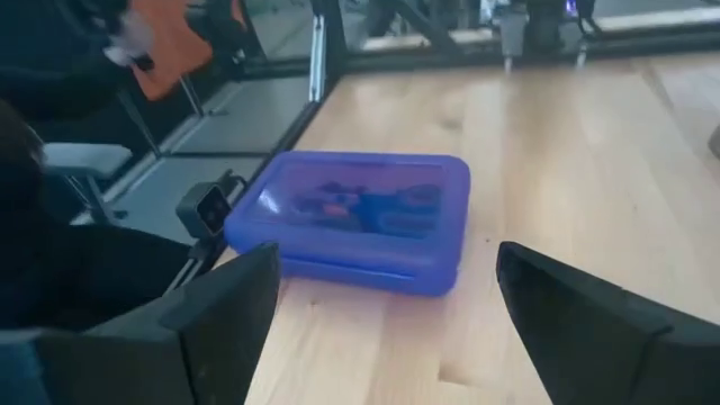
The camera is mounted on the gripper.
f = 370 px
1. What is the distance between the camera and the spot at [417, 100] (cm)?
Approximately 57.1 centimeters.
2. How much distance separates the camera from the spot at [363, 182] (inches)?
Approximately 15.4 inches.
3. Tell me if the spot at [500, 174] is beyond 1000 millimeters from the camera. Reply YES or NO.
NO.
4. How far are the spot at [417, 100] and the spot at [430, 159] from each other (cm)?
Approximately 23.8 centimeters.
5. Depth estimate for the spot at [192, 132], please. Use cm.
Approximately 260.3 centimeters.
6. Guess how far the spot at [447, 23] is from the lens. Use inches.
Approximately 25.5 inches.
